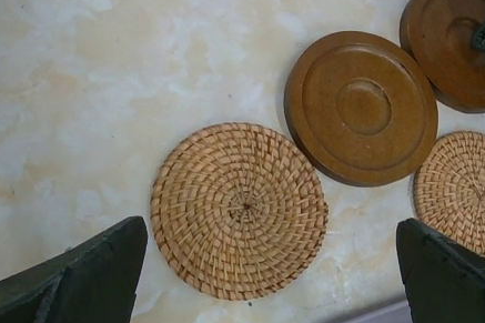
Operator: Estimate how far from the lens the dark wooden coaster at (360, 101) is. Don't use digits.
Robot: two hundred ninety-four millimetres
Operator: How much is the width of the woven straw-coloured round coaster at (239, 207)? Don't use digits.
Robot: one hundred five millimetres
Operator: With the gripper opened to 200 millimetres, will the dark wooden coaster at (360, 101) fit between the fingers?
Robot: yes
